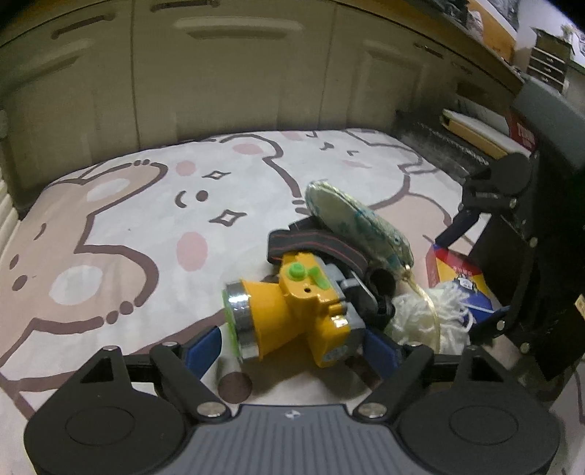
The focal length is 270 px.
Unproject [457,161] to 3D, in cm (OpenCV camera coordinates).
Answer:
(32.4, -20.4, 43.2)

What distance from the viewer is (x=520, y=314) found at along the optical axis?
0.134m

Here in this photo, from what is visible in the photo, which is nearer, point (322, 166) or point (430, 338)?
point (430, 338)

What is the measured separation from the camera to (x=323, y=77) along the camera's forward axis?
0.435 metres

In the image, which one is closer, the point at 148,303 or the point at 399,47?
the point at 148,303

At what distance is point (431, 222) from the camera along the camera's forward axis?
310 millimetres

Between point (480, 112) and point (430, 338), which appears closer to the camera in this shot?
point (430, 338)

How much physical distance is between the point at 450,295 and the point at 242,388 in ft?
0.477

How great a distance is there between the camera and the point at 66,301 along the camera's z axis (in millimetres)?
175

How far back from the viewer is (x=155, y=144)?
398 millimetres

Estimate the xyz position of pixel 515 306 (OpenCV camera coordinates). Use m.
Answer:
(0.152, 0.028, 0.137)

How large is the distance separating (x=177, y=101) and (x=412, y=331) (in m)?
0.463

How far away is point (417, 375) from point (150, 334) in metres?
0.168

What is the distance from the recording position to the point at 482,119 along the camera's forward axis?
48.7 centimetres

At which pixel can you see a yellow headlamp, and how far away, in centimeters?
(288, 314), 14.1 centimeters

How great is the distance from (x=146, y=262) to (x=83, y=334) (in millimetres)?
84

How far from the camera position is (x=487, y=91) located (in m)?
0.586

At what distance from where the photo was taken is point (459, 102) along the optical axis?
1.705ft
